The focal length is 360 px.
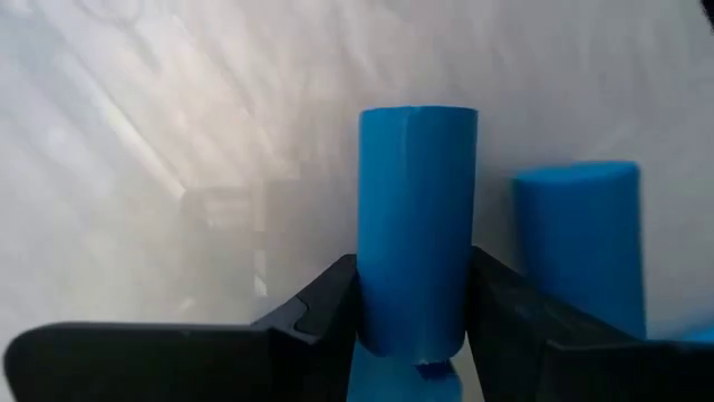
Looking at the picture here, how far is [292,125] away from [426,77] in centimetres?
4.1

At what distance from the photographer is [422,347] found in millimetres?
82

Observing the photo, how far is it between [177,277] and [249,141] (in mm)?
47

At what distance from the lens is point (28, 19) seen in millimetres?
94

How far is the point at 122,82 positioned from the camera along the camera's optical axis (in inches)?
3.87

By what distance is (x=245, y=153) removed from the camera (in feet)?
0.340

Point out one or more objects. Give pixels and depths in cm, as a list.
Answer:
- blue cylinder block (415, 239): 7.9 cm

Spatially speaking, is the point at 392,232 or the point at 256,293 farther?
the point at 256,293

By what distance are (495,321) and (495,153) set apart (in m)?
0.053

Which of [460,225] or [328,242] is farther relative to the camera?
[328,242]

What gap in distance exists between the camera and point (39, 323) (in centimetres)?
10.8

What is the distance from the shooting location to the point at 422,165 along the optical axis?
77 mm

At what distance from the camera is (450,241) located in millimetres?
81

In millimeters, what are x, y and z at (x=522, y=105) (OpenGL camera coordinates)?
(48, 29, -106)

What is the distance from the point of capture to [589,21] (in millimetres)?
104

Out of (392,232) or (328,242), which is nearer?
(392,232)

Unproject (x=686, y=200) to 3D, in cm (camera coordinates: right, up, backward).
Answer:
(10.5, 0.1, -11.5)

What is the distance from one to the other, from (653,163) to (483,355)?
85mm
